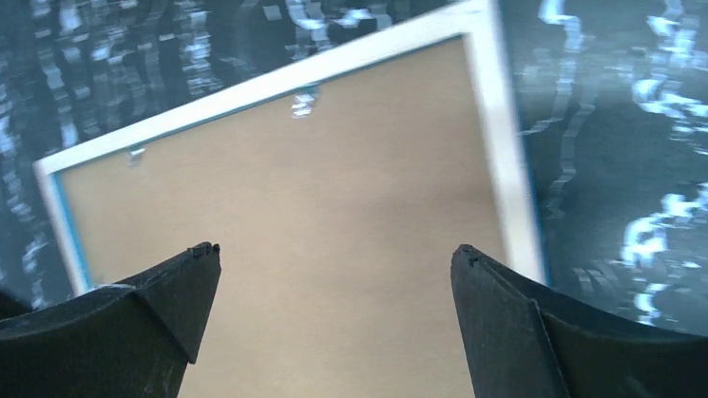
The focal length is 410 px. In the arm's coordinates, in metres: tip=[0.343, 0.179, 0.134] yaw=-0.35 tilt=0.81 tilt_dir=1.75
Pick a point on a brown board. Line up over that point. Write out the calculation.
Brown board: at (336, 197)
Going straight down, the gripper lands at: (429, 198)
Gap right in the picture ≈ -0.064 m
Gap up in the picture ≈ -0.004 m
Picture right, in the arm's axes = (cos(yaw), sin(yaw)) = (cos(-0.35), sin(-0.35)) = (0.939, -0.343)
Picture up, in the arm's axes = (-sin(yaw), cos(yaw)) = (0.343, 0.939)
Move = gap right × picture right + gap up × picture up = -0.064 × (0.939, -0.343) + (-0.004) × (0.343, 0.939) = (-0.061, 0.018) m
Target = tip + move = (0.343, 0.179) + (-0.061, 0.018) = (0.282, 0.197) m
Length of the move = √((-0.061)² + 0.018²) = 0.064 m
Lined up before moving (within 0.02 m)? 0.064 ≥ 0.02, so no
